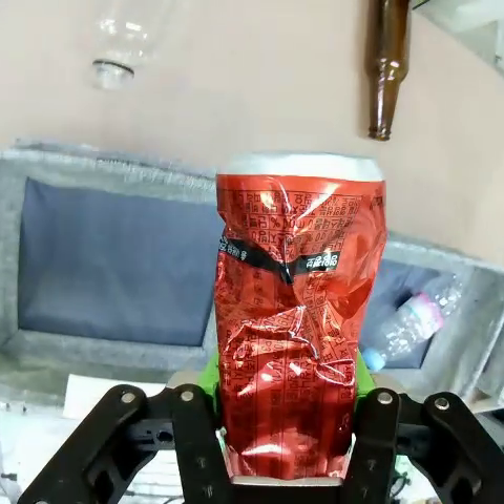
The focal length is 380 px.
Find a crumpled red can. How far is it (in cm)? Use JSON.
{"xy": [298, 316], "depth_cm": 10.1}
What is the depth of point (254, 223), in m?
0.098
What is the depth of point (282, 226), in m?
0.096
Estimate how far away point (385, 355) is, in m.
0.479
